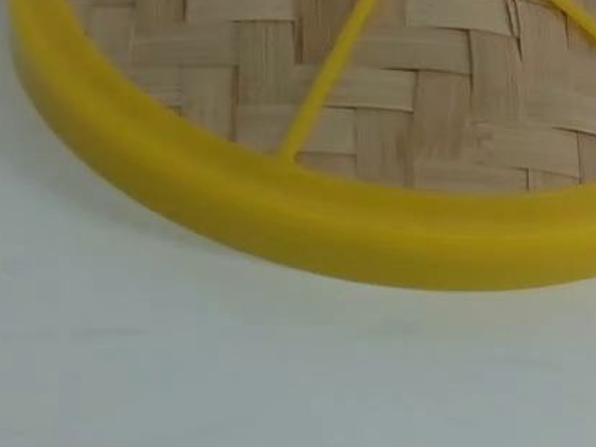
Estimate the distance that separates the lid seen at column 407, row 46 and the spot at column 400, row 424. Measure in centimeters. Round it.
11 cm

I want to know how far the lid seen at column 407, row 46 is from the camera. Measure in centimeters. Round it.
34 cm

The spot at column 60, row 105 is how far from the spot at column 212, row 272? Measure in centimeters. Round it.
6 cm

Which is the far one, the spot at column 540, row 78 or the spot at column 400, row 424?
the spot at column 540, row 78

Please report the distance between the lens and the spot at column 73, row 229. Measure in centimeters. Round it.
32 cm

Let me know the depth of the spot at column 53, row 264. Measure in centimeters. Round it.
31 cm

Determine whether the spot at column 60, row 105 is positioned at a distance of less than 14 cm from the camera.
no

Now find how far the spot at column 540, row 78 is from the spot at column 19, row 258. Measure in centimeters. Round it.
14 cm

